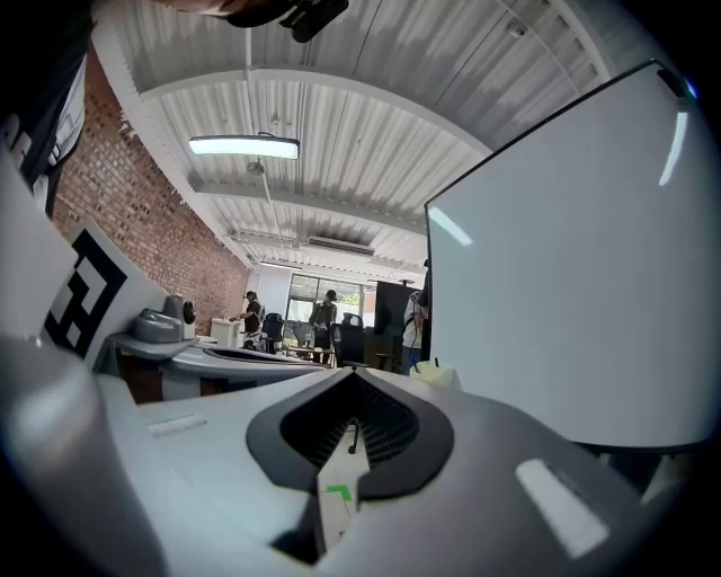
Operator: Can you see whether the point at [464, 375] or the point at [334, 255] is farther from the camera?
Robot: point at [334, 255]
Operator: Tell me which of the point at [265, 323] and the point at [301, 271] sits nearer to the lens.
Robot: point at [265, 323]
Operator: Where along the depth axis is the point at [217, 271], counting from the camera in m? Just the number.
Robot: 3.02
